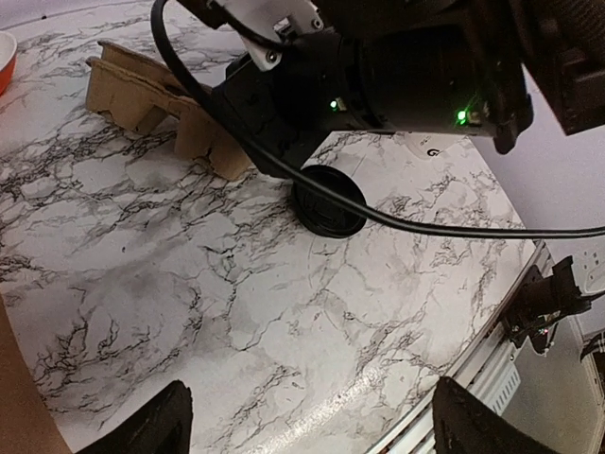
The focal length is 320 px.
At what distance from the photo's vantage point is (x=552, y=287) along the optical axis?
404 mm

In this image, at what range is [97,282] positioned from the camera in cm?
22.9

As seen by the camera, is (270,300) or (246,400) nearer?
(246,400)

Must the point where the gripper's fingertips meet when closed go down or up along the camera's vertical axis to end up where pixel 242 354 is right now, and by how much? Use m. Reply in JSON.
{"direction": "down", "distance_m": 0.051}

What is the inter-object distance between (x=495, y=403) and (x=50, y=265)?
54.6 cm

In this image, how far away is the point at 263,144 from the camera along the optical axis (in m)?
0.16

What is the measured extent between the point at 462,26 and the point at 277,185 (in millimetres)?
283

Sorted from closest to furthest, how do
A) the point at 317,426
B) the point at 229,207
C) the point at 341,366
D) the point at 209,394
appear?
the point at 209,394
the point at 317,426
the point at 341,366
the point at 229,207

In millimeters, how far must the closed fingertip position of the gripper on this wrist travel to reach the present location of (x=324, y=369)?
203

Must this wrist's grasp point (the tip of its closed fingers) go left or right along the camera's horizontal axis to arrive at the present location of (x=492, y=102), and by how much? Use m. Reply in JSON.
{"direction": "right", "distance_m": 0.062}

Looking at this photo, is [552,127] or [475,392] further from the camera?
[552,127]

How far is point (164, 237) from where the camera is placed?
0.27 metres

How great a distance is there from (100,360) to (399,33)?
28.5cm

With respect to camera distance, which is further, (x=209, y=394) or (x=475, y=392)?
(x=475, y=392)

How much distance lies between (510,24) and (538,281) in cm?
51.0

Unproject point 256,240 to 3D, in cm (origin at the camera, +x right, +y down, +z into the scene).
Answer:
(-5.0, 0.7, 30.8)

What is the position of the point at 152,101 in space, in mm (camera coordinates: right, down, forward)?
(-138, -117, 244)

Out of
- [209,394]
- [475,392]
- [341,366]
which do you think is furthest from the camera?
[475,392]

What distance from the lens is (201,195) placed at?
0.30 meters

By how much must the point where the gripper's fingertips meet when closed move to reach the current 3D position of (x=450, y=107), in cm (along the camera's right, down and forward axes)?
(4.9, -9.7, 0.5)

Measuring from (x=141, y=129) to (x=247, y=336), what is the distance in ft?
0.72

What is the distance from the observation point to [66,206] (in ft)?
0.78

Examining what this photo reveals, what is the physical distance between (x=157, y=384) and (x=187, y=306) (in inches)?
2.83

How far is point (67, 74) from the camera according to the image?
28.6 centimetres

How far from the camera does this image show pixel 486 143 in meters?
0.62

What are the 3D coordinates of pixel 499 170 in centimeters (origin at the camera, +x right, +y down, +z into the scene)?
(43.6, -14.2, 63.1)

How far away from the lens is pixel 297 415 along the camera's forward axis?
0.829 ft
